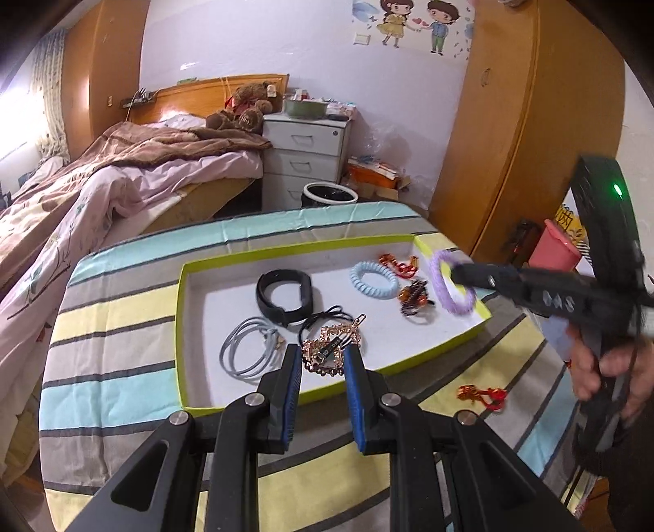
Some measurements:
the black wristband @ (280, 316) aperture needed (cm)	5.0
